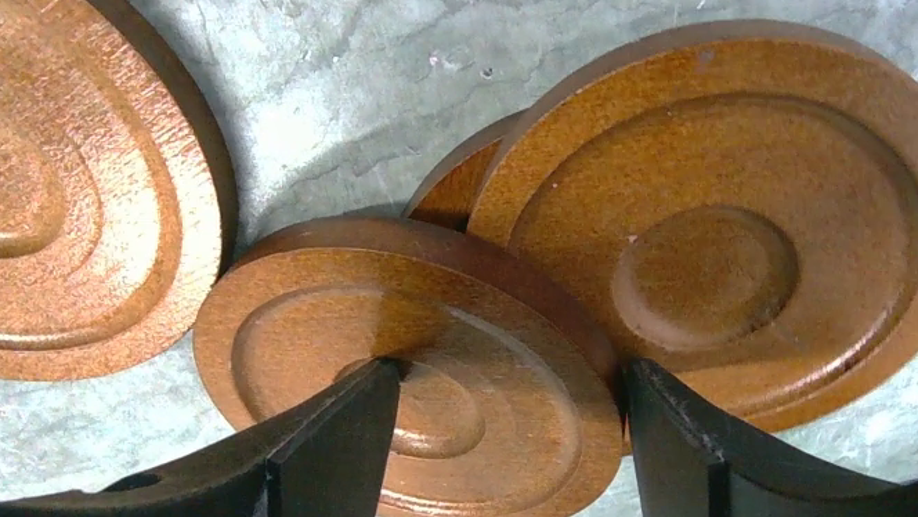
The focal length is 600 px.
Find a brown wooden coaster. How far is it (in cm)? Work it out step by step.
Pixel: (732, 184)
Endpoints: (624, 354), (868, 50)
Apparent size = sqrt((868 - 624)^2 + (354 - 50)^2) = 390 px
Actual size ≈ 8.4 cm
Distance from the camera = focal length * actual size / apparent size = 600 * 8.4 / 390 = 12.9 cm
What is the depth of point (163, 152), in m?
0.124
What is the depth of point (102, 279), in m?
0.141
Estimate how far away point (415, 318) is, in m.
0.131
